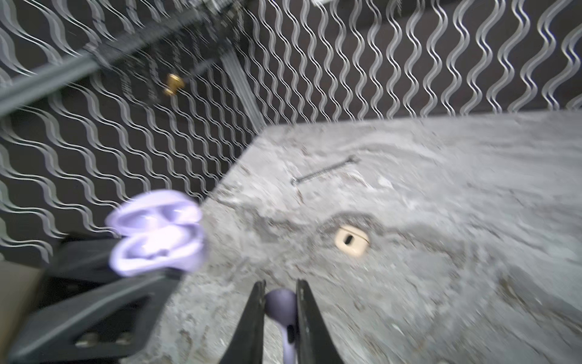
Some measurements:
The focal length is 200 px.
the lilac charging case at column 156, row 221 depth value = 12.0 cm.
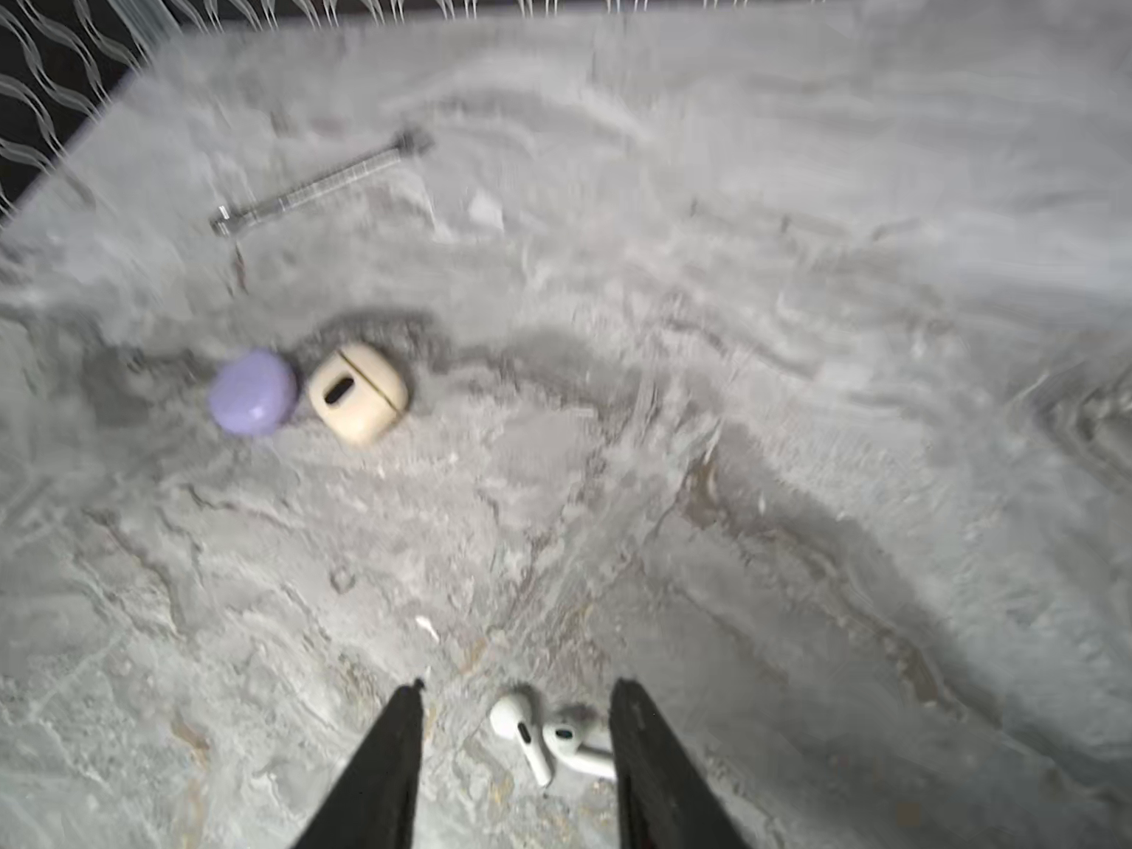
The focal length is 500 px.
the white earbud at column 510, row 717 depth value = 19.6 cm.
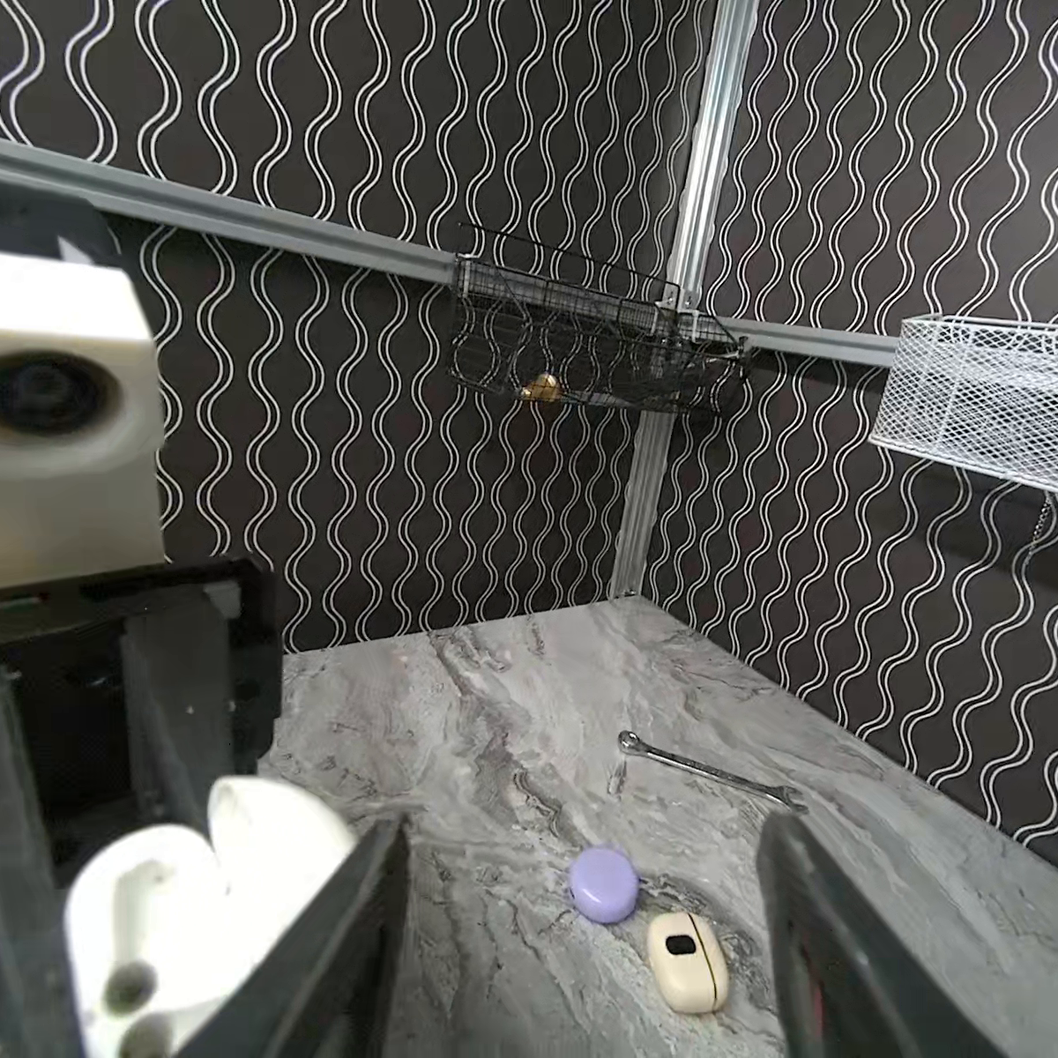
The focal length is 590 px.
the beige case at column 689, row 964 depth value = 35.6 cm.
